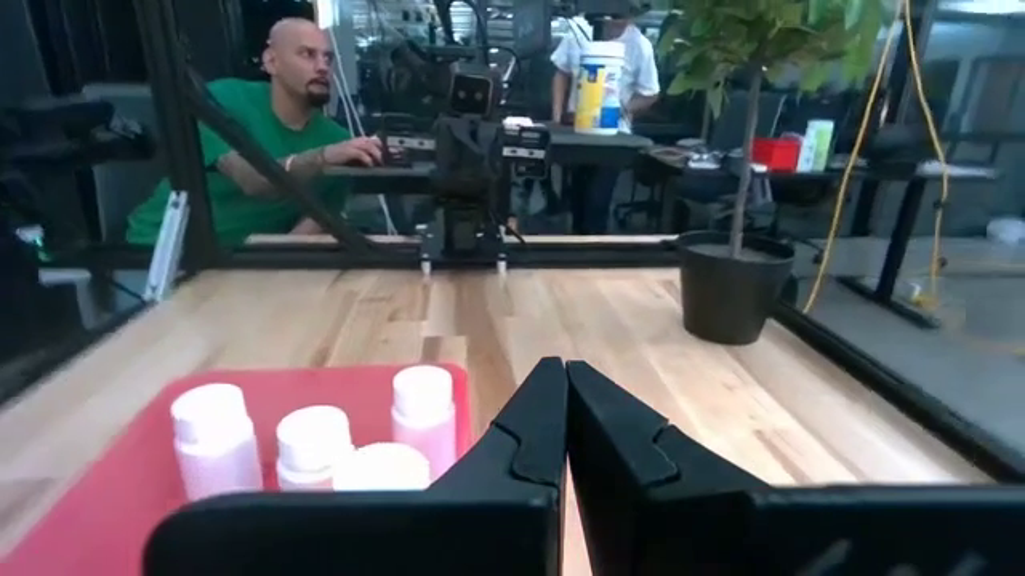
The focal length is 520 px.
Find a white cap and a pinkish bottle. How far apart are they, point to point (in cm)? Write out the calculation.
White cap: at (314, 437), depth ≈ 27.1 cm
Pinkish bottle: at (422, 384), depth ≈ 32.1 cm
Gap in the image plane ≈ 5.1 cm
Depth gap = 32.1 − 27.1 = 5.0 cm
Straight-line distance = √(gap in the image plane² + depth gap²) = √(5.1² + 5.0²) = 7.1 cm
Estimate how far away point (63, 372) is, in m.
0.467
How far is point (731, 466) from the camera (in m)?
0.063
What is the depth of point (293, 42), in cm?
111.3
